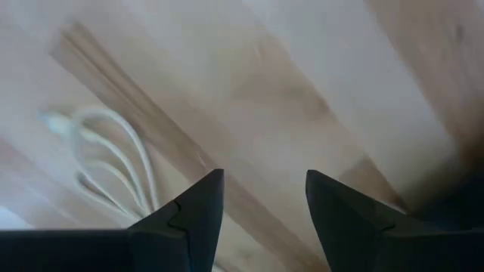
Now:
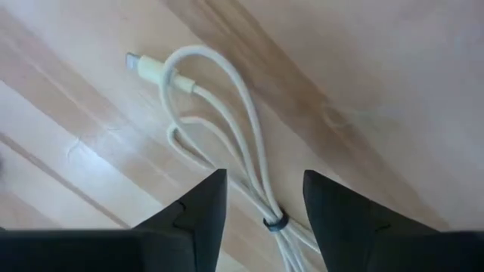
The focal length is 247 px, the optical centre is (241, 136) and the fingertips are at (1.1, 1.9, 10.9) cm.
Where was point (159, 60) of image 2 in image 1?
[66, 115]
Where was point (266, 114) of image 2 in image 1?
[157, 159]
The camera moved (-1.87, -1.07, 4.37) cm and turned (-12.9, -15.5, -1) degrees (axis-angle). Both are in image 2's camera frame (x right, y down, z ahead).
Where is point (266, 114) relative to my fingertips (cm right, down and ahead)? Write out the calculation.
Match in image 1: (157, 159)
Lens distortion: small
Corrected for the turn = (157, 159) rotated by (12.9, 15.5, 1) degrees = (227, 102)
Shift in x = 227 - 266 = -39 px
Pixels from centre = 227 - 241 = -14 px
Depth = (focal length * move right - pixels from centre * move ahead) / shift = (247 * (-1.87) - (-14) * 4.37) / (-39) = (-461.89 - (-61.18)) / (-39) = -400.71 / (-39) = 10.3 cm
Right of the camera = (x - centre x) * depth / focal length = (266 - 241) * 10.3 / 247 = 1.0 cm
Down from the camera = (y - centre y) * depth / focal length = (114 - 136) * 10.3 / 247 = -0.9 cm
From the fingertips = (right, down, depth) - fingertips = (1.0, -0.9, 10.3) - (1.1, 1.9, 10.9) = (-0.1, -2.8, -0.6) cm
Between the fingers? no
